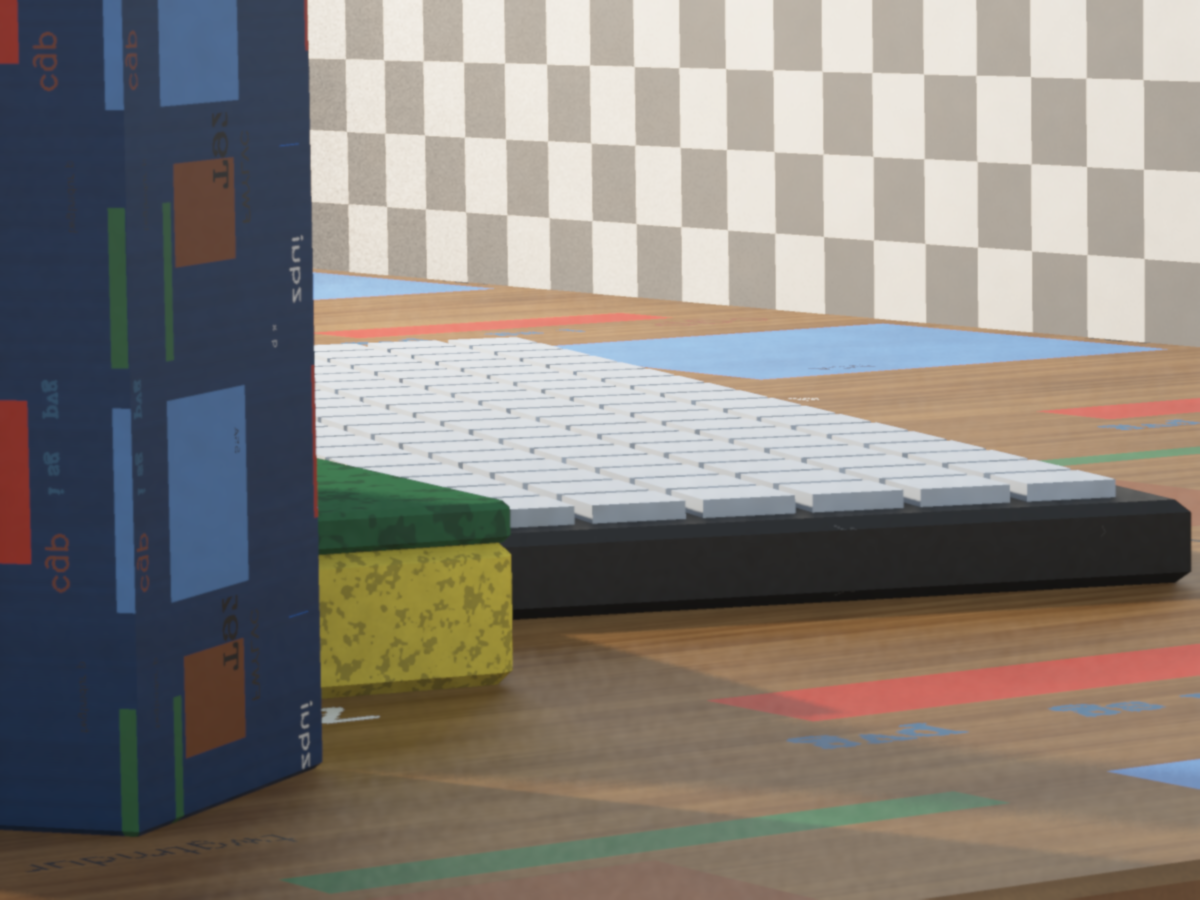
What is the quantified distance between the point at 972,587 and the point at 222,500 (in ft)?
0.753

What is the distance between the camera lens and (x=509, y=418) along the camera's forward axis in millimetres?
1016

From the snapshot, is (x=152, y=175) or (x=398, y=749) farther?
(x=398, y=749)

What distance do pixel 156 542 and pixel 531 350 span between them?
1.717ft

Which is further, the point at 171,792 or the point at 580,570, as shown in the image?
the point at 580,570

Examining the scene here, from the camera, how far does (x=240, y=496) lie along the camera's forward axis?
2.224 feet

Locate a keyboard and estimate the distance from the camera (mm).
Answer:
[722,487], 889 mm

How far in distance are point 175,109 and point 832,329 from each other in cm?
79.3

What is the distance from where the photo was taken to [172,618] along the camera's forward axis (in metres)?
0.659

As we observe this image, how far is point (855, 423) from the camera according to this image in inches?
39.25

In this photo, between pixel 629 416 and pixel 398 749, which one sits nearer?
pixel 398 749

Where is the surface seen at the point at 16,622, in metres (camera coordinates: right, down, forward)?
(-0.072, 0.021, 0.655)

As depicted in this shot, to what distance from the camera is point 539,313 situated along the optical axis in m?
1.515

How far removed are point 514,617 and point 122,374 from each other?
0.212m

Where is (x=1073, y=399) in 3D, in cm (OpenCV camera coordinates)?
(10.9, -1.2, 122.4)

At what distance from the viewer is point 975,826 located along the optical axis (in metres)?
0.653

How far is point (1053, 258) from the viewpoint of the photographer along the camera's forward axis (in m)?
1.413

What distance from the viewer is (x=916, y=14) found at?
145.5cm
